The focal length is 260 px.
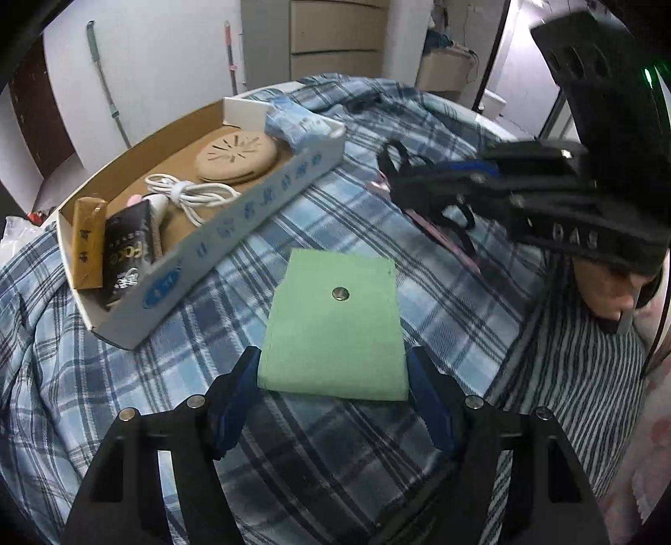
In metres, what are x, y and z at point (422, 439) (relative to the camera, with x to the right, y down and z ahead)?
(0.047, 0.084, 0.114)

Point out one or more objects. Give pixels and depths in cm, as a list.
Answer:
- blue-and-white plaid fabric (440, 294): 16.2 cm
- round metal snap (340, 293): 14.3 cm

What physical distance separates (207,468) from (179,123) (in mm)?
318

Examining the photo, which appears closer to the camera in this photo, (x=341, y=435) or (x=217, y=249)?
(x=341, y=435)

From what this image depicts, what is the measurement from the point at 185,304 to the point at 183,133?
0.220 metres

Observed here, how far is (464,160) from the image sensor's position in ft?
0.393

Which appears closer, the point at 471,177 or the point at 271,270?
the point at 471,177

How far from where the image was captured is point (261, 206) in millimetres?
165

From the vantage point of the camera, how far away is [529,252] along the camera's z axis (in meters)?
0.191

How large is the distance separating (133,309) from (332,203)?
161 mm

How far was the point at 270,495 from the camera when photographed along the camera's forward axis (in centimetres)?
9.4

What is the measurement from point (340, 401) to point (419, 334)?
0.201ft

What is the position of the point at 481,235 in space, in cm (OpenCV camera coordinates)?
(12.6, -4.1, 19.4)

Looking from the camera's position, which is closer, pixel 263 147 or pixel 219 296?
pixel 219 296

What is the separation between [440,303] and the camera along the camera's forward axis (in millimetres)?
159

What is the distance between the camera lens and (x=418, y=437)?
0.378 ft

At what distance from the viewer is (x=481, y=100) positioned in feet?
5.972

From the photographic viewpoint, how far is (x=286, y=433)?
11.3cm
